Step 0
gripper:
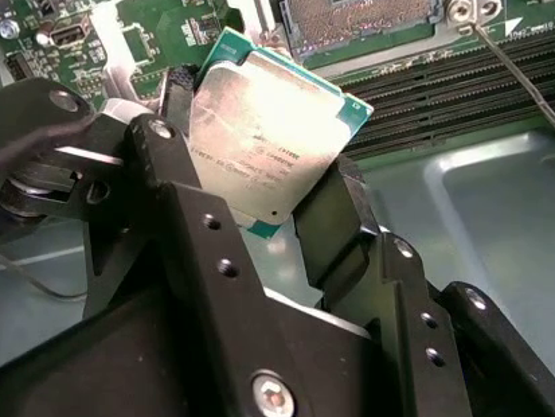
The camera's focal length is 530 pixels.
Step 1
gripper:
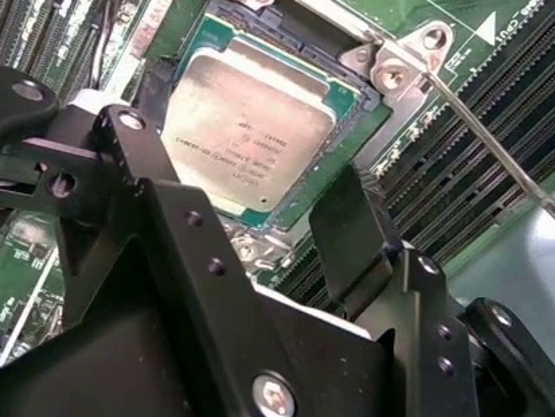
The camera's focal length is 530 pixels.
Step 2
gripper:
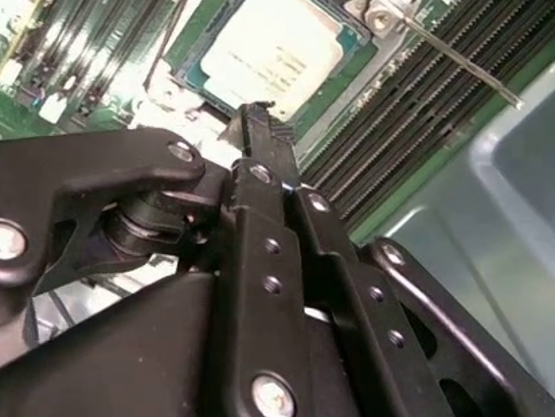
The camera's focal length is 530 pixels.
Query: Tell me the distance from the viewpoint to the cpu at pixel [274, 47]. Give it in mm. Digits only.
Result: 191
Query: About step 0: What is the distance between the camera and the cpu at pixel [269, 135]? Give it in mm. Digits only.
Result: 143
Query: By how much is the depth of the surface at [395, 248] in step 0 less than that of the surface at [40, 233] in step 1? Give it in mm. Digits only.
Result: 48
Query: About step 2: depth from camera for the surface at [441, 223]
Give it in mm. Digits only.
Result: 223
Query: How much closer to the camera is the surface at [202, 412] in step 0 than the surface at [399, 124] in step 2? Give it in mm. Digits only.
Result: 152
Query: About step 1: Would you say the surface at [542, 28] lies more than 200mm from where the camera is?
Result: nope
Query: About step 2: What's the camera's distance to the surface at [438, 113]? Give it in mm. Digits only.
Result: 219
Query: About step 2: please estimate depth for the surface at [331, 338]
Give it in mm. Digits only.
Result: 96
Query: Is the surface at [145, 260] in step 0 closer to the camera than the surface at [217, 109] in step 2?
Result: yep
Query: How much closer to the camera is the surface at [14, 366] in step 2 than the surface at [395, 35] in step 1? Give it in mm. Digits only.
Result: 74
